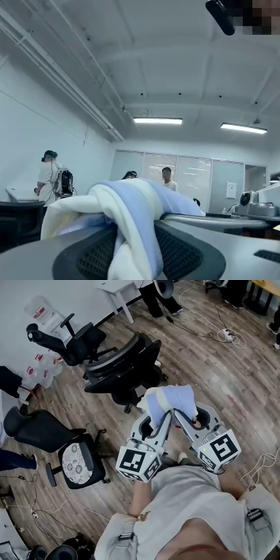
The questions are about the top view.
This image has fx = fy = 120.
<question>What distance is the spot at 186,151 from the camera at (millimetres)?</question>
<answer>3471 mm</answer>
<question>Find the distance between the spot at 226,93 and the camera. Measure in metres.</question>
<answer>2.584 m</answer>
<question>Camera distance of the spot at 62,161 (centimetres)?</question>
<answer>222.4 cm</answer>
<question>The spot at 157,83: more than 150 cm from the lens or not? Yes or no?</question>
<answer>Yes</answer>
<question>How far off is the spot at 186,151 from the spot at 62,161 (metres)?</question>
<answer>3.278 m</answer>
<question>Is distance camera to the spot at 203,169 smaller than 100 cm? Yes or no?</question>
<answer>No</answer>
